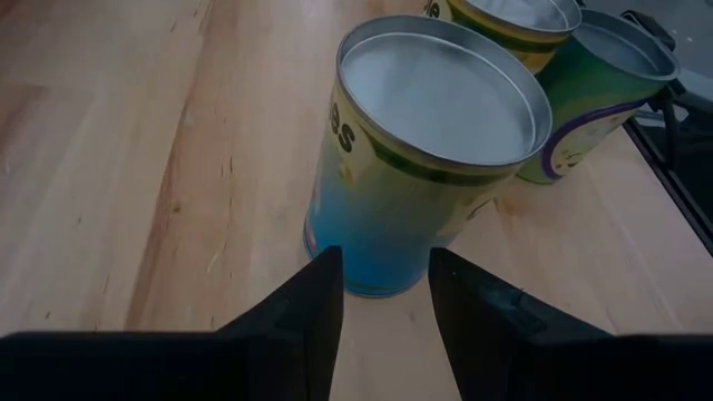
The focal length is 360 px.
Question: Please tell me how long the pale-topped can at column 435, row 146 is.
1. 6.4 centimetres 2. 19.2 centimetres 3. 11.1 centimetres
Answer: 3.

Question: need width of the pale-topped can at column 435, row 146
1. 11.0 centimetres 2. 5.6 centimetres
Answer: 2.

Question: What's the distance to the pale-topped can at column 435, row 146 from the camera position?
1. 15.4 centimetres 2. 9.9 centimetres
Answer: 2.

